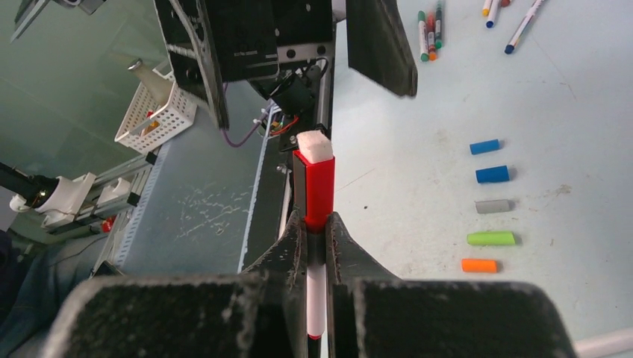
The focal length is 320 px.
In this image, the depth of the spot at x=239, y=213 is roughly 54.1 cm.
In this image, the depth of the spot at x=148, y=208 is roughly 72.0 cm.
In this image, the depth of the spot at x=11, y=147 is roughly 156.8 cm.
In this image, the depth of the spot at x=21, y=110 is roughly 139.9 cm.
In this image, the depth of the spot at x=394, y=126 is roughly 46.7 cm.
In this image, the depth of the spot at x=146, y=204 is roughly 73.1 cm.
